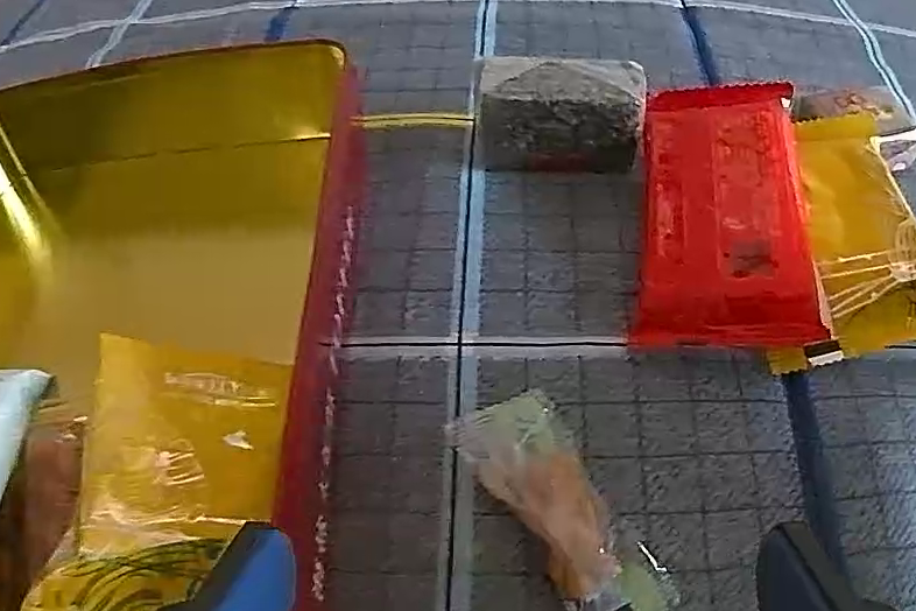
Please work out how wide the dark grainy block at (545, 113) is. 6 cm.
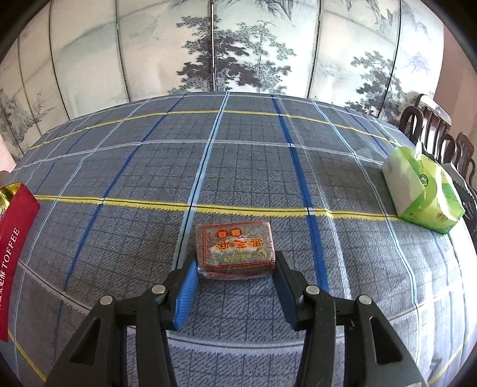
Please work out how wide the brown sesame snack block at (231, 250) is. 5 cm.
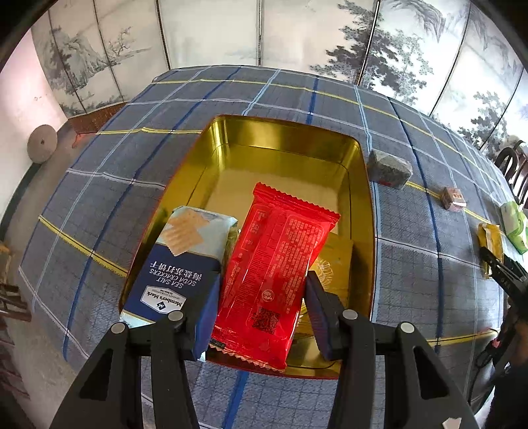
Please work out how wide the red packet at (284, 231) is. 4 cm.
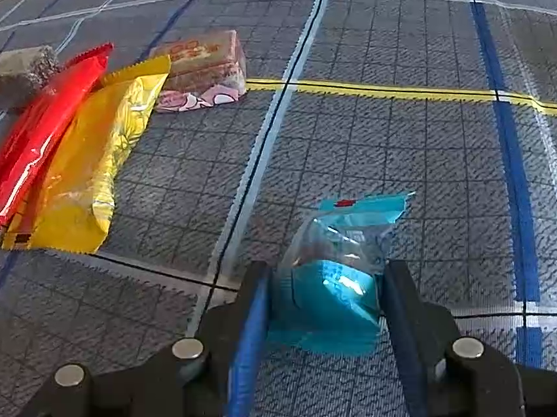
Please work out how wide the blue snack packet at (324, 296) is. 3 cm.
